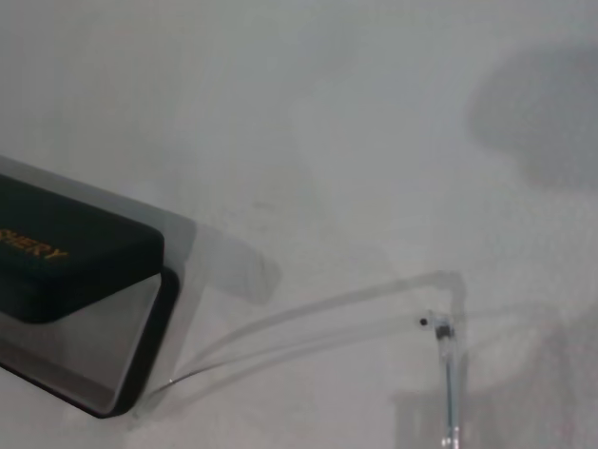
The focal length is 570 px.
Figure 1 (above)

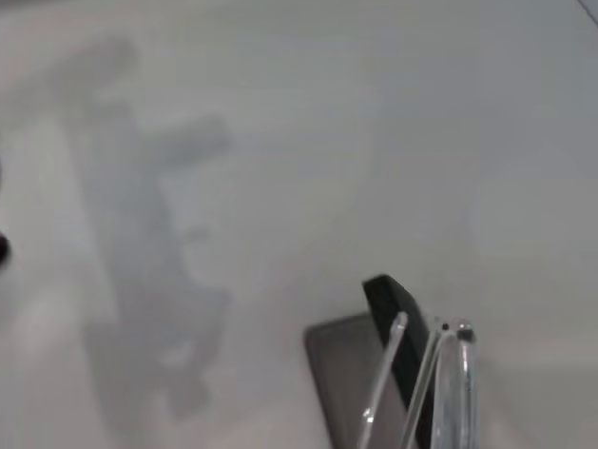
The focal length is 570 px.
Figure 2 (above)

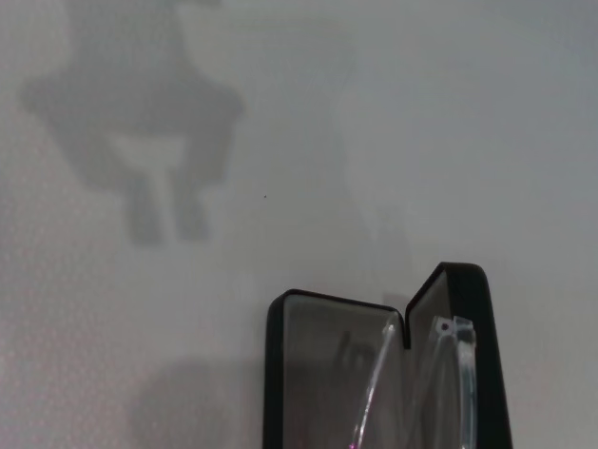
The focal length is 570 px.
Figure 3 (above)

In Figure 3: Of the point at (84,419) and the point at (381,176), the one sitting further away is the point at (381,176).
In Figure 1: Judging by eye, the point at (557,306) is twenty-one centimetres from the camera.
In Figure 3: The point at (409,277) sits twenty-nine centimetres from the camera.
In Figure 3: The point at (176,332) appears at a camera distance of twenty-three centimetres.
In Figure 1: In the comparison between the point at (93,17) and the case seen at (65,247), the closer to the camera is the case seen at (65,247).
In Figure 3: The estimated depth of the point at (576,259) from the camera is thirty-six centimetres.
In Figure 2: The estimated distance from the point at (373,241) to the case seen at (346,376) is eleven centimetres.
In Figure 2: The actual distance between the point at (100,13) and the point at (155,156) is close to twenty-one centimetres.
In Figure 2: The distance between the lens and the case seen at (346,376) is thirty-eight centimetres.
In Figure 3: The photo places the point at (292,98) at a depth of thirty-one centimetres.
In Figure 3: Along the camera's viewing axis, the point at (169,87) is twenty-seven centimetres out.
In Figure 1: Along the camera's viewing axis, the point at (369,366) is twenty-three centimetres out.
